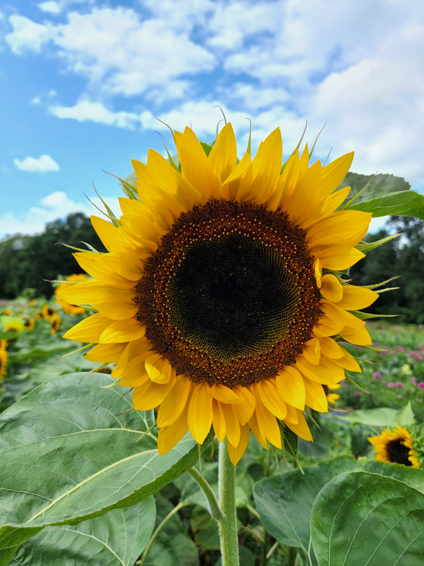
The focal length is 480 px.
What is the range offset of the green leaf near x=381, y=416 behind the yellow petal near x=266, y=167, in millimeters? 229
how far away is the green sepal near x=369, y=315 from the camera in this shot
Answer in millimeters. 258
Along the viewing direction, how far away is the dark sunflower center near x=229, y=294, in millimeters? 283
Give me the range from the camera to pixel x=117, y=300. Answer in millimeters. 272
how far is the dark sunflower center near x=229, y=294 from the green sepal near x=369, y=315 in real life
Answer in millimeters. 79
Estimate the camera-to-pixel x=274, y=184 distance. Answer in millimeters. 265
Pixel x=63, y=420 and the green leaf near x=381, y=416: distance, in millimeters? 340
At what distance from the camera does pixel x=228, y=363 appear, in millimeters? 294
